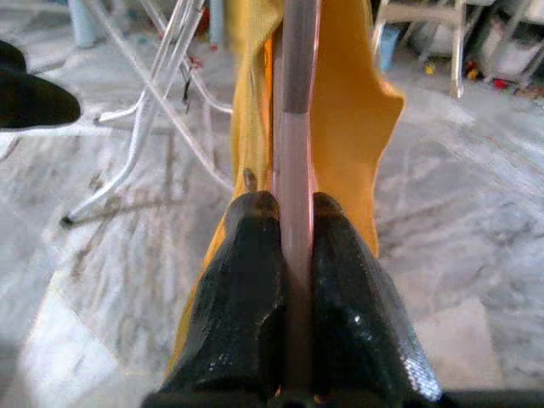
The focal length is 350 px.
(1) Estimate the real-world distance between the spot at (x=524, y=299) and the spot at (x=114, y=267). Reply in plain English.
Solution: About 1118 mm, straight-line.
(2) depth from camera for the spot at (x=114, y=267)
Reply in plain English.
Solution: 884 mm or so.
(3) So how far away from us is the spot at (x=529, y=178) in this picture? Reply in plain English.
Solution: Somewhere near 1359 mm.
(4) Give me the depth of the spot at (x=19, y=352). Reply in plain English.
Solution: Around 732 mm.
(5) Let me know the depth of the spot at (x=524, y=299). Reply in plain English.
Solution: Roughly 965 mm from the viewpoint.
